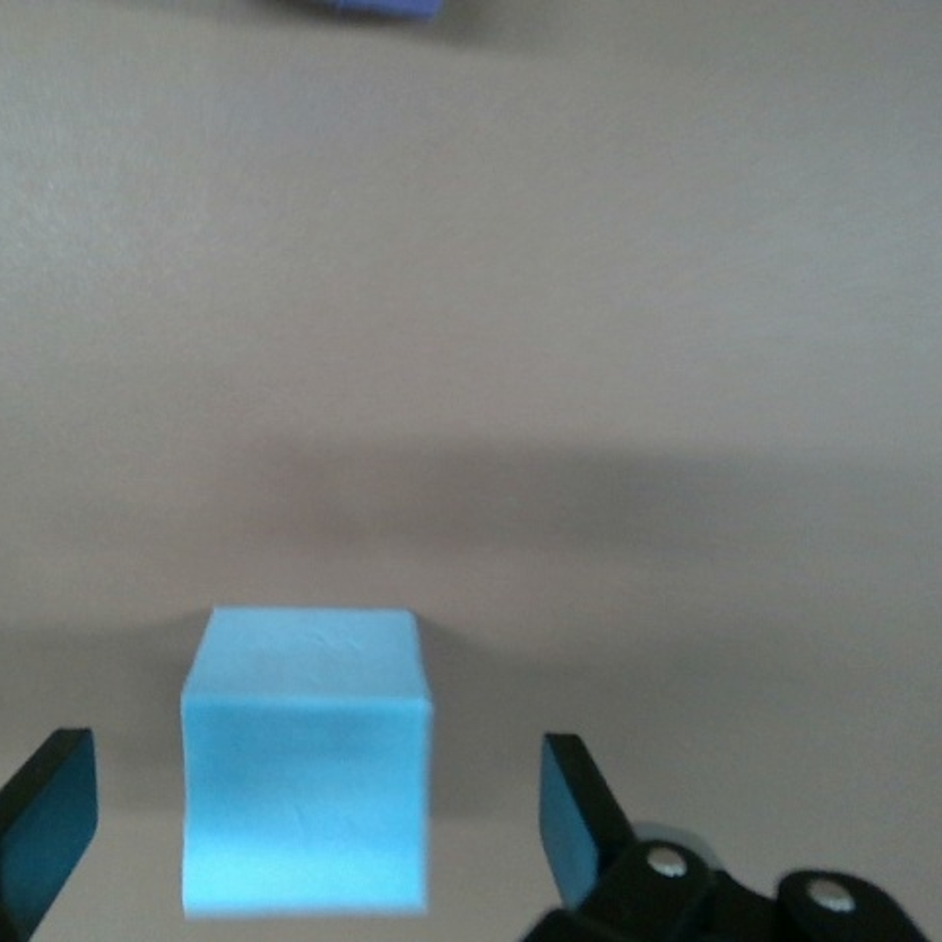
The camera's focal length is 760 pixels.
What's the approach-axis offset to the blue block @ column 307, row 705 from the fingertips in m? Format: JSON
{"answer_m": 0.020}
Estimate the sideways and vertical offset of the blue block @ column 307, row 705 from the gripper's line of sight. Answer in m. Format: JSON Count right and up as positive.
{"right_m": -0.006, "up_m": 0.001}
